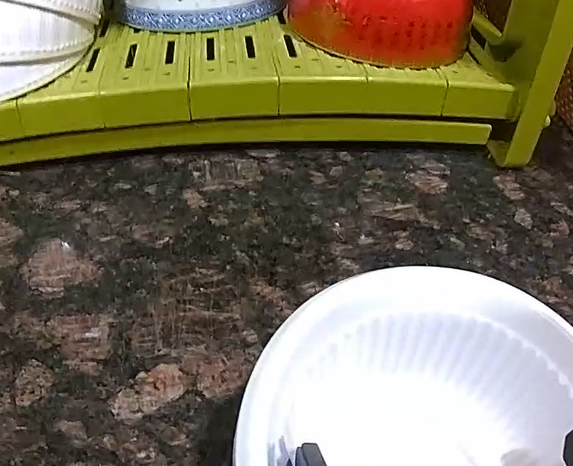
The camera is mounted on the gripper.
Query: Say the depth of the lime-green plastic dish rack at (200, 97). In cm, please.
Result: 29.2 centimetres.
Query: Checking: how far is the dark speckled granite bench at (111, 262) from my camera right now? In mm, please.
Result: 267 millimetres.
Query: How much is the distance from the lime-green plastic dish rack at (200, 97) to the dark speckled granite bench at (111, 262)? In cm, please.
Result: 10.2 centimetres.
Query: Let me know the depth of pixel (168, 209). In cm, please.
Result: 29.7 centimetres.
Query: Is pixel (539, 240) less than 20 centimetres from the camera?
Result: No.
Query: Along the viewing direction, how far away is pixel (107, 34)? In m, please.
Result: 0.342 metres.
